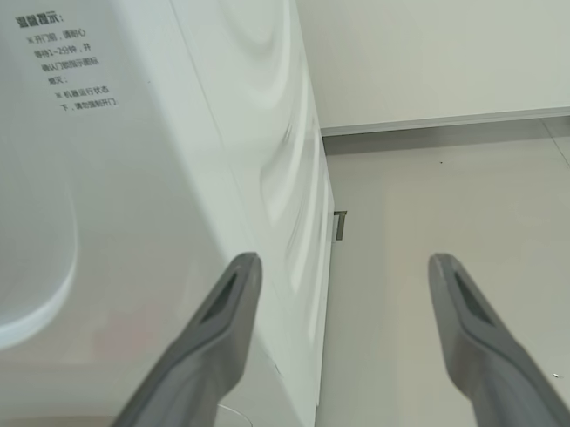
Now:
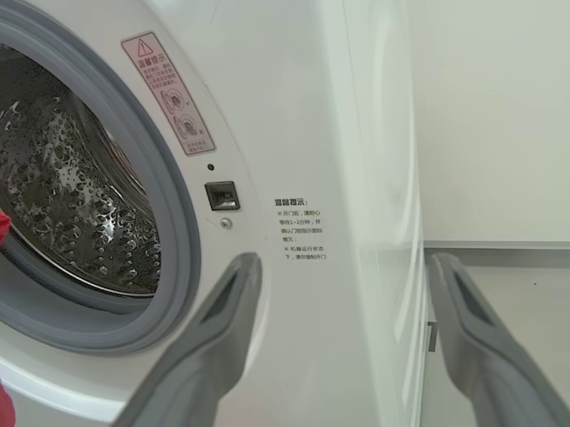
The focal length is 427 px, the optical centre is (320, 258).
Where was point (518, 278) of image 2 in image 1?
[424, 158]
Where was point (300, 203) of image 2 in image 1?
[53, 20]
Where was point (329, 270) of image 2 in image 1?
[126, 122]
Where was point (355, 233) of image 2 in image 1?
[146, 61]
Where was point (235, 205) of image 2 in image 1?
out of view
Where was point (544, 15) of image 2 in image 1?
out of view
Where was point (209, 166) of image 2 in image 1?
out of view
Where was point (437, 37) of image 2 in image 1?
out of view
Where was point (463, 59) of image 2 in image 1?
out of view
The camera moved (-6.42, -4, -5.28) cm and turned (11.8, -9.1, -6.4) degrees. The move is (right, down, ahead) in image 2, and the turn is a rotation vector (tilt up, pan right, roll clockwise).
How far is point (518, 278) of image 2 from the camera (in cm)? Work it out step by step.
Same point in image 1: (424, 158)
Lens distortion: small
Corrected for the turn = (424, 158) rotated by (-11.8, 9.1, 6.4) degrees = (502, 261)
Shift in y = 261 - 278 = -17 px
Pixels from centre = 261 - 258 = 3 px
Depth = (focal length · move down - pixels from centre · move ahead) / shift = (427 · (-4) - 3 · (-5.28)) / (-17) = (-1708 - (-15.84)) / (-17) = -1692.16 / (-17) = 99.5 cm
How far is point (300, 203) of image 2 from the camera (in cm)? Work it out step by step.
Same point in image 1: (53, 20)
Lens distortion: small
Corrected for the turn = (53, 20) rotated by (-11.8, 9.1, 6.4) degrees = (176, 117)
Shift in x = 176 - 300 = -124 px
Pixels from centre = 176 - 320 = -144 px
Depth = (focal length · move right - pixels from centre · move ahead) / shift = (427 · (-6.42) - (-144) · (-5.28)) / (-124) = (-2741.34 - 760.32) / (-124) = -3501.66 / (-124) = 28.2 cm
